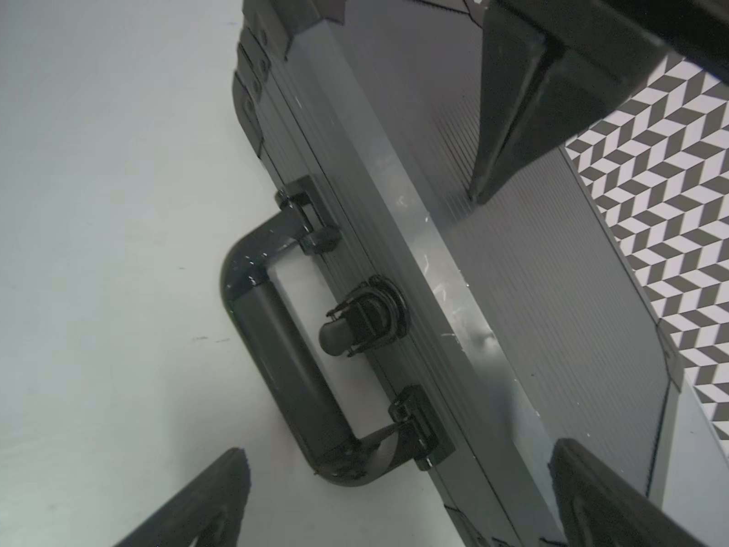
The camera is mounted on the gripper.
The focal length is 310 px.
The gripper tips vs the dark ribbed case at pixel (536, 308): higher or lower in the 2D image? lower
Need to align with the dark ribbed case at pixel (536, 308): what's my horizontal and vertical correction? 8.7 cm right / 0.1 cm up
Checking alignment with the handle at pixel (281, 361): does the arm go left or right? left
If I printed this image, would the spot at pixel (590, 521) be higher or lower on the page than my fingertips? lower
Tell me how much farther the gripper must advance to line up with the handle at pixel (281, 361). about 5.8 cm
